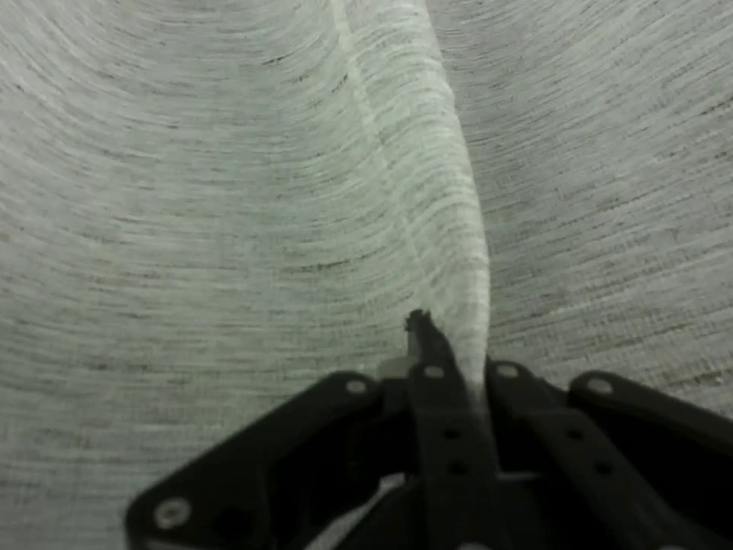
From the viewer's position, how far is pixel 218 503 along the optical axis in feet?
0.284

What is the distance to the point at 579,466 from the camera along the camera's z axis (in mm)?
91

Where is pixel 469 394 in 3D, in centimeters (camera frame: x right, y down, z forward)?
(2.3, 2.7, 12.9)

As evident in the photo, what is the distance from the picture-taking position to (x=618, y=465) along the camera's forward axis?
9.2 cm

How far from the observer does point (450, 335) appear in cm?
15.1

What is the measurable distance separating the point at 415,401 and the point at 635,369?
113 mm

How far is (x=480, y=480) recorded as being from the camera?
8.8 cm

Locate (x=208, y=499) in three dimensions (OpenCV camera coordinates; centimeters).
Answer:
(-2.5, 3.6, 8.7)

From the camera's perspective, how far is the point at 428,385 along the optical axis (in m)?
0.124

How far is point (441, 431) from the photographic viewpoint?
0.099 m

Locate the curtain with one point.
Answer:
(329, 214)

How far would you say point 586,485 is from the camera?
8.7 cm
